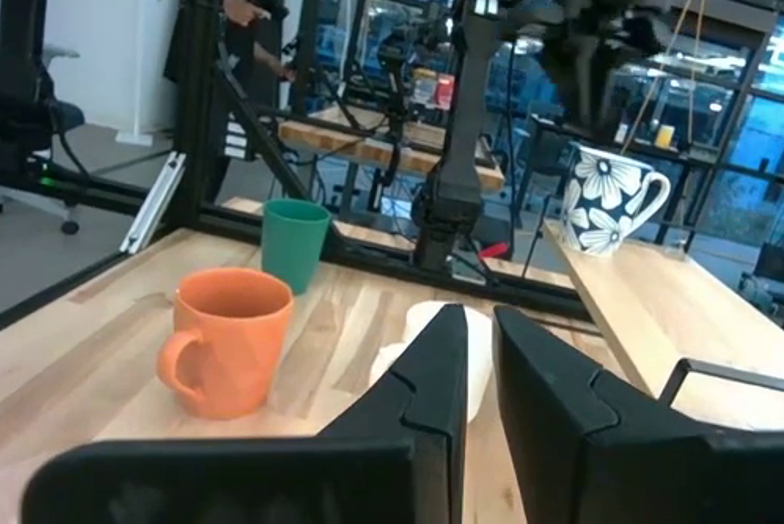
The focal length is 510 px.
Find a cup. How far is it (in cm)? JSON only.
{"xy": [610, 194], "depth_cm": 53.2}
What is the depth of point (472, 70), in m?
0.690
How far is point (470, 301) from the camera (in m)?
0.731
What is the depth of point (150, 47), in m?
3.427
